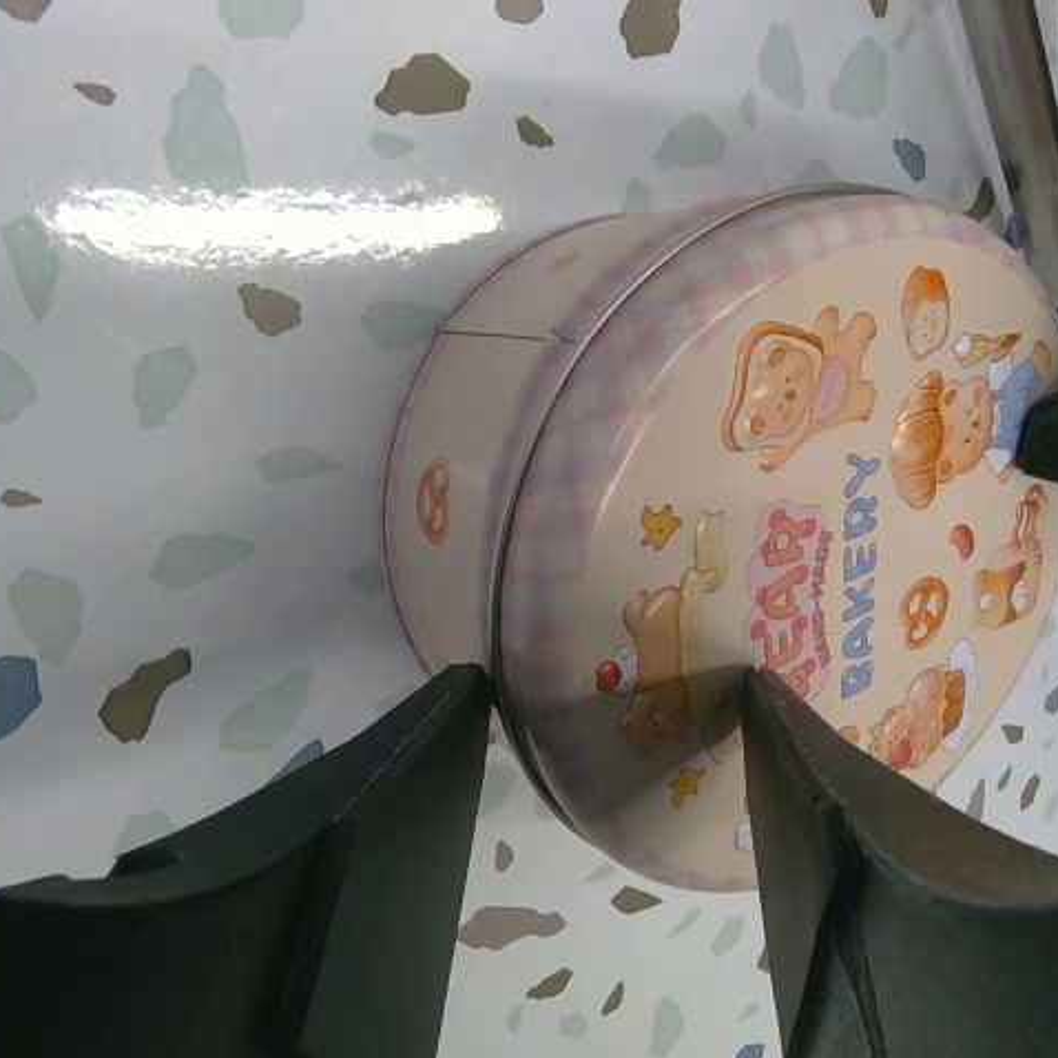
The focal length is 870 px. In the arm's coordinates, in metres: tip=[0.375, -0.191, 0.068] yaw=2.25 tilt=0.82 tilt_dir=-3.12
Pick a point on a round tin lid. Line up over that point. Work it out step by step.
Round tin lid: pixel (773, 481)
Where the gripper would land: (610, 680)
Error right in the image ≈ 0.020 m
Error up in the image ≈ 0.036 m
Image right, in the arm's axes = (cos(yaw), sin(yaw)) = (cos(2.25), sin(2.25)) = (-0.628, 0.778)
Image up, in the arm's axes = (-sin(yaw), cos(yaw)) = (-0.778, -0.628)
Move = error right × image right + error up × image up = 0.020 × (-0.628, 0.778) + 0.036 × (-0.778, -0.628) = (-0.041, -0.007) m
New position = tip + move = (0.375, -0.191) + (-0.041, -0.007) = (0.334, -0.198) m
Length of the move = √((-0.041)² + (-0.007)²) = 0.042 m
Already lined up (within 0.02 m)? 0.042 ≥ 0.02, so no
